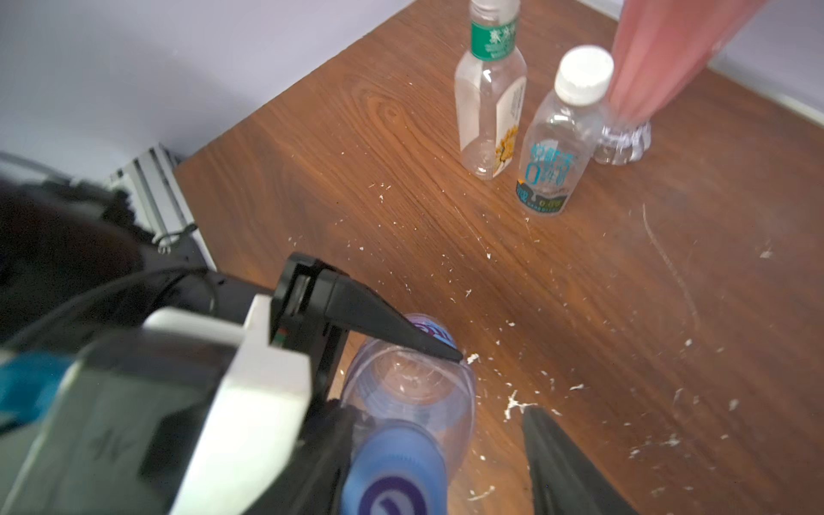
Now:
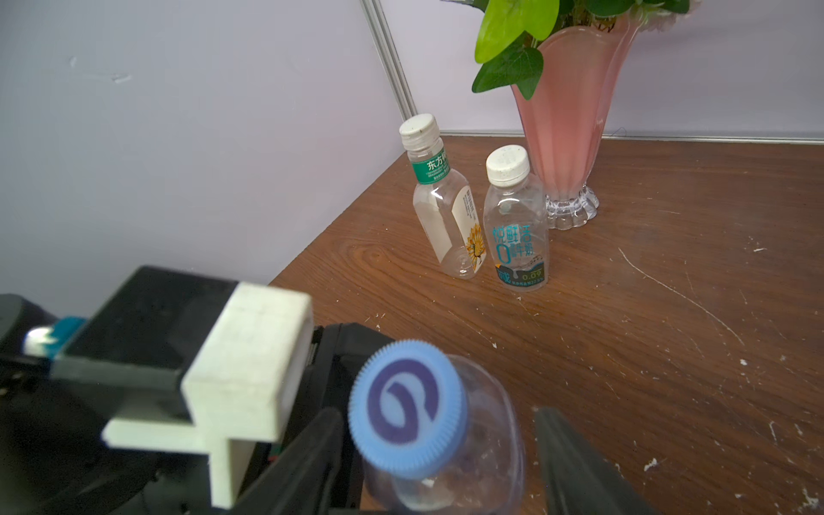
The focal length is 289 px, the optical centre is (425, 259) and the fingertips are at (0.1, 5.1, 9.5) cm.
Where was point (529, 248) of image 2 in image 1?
[561, 179]
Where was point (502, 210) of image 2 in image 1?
[552, 126]
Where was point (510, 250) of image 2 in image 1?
[540, 173]
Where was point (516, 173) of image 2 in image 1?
[589, 93]
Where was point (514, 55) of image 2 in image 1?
out of view
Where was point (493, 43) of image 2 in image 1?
out of view
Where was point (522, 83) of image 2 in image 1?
out of view
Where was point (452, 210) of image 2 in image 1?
[497, 104]
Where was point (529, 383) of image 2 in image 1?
[507, 298]
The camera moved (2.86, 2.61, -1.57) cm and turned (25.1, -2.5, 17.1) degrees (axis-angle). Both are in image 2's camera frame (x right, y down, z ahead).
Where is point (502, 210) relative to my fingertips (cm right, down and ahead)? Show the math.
Same point in image 1: (552, 126)
Lens distortion: small, but non-square pixels can throw off triangulation
Depth by eye ≈ 30.2 cm
Right of the camera ≈ 8.0 cm
Down from the camera ≈ -4.9 cm
Offset = (right, down, depth) - fingertips = (8.0, -4.9, 30.2) - (0.1, 5.1, 9.5) = (7.9, -10.0, 20.7) cm
Would the fingertips close on that exact spot? no
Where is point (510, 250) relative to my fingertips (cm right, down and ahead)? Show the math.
Same point in image 1: (540, 173)
Lens distortion: small, but non-square pixels can throw off triangulation
Depth by eye ≈ 32.8 cm
Right of the camera = (x - centre x) · depth / focal length = (510 - 425) · 32.8 / 289 = 9.6 cm
Down from the camera = (y - centre y) · depth / focal length = (250 - 259) · 32.8 / 289 = -1.0 cm
Offset = (right, down, depth) - fingertips = (9.6, -1.0, 32.8) - (0.1, 5.1, 9.5) = (9.5, -6.1, 23.3) cm
Would the fingertips close on that exact spot? no
